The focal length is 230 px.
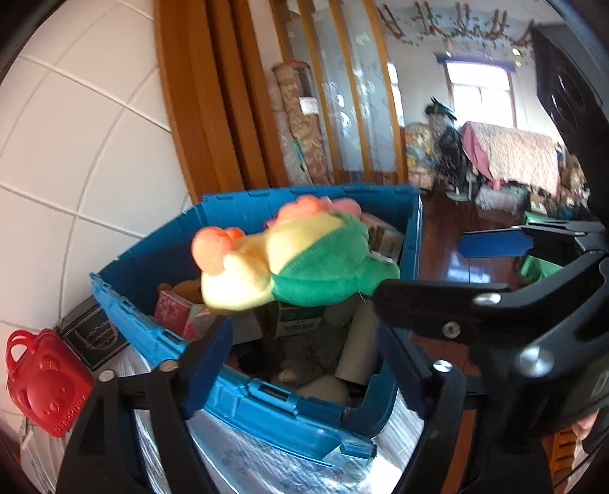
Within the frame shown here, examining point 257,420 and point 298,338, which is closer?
point 257,420

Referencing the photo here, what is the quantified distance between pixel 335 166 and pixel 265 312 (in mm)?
1312

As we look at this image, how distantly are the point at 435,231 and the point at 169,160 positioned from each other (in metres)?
2.40

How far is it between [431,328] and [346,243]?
0.417 feet

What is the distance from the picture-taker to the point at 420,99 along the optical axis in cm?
263.6

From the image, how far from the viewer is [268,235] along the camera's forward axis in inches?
8.32

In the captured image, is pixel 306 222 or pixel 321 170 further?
pixel 321 170

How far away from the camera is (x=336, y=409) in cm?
10.3

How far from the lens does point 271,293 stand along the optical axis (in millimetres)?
214

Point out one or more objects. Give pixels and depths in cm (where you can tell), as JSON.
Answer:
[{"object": "white cardboard tube", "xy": [358, 346]}, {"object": "red bear-shaped case", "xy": [42, 380]}, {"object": "blue storage crate", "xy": [244, 395], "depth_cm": 12.5}, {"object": "black box", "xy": [95, 334]}]

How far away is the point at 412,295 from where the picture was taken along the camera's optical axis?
0.07 meters

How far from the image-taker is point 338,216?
21.0 centimetres

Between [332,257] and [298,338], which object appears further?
[298,338]

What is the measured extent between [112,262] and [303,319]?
1.490 feet

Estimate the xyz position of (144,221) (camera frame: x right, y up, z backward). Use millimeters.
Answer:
(-577, 126, -702)

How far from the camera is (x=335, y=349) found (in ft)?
0.82

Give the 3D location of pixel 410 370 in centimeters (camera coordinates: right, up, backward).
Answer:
(3.9, -4.1, -7.1)

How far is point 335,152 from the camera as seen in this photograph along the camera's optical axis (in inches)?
53.38
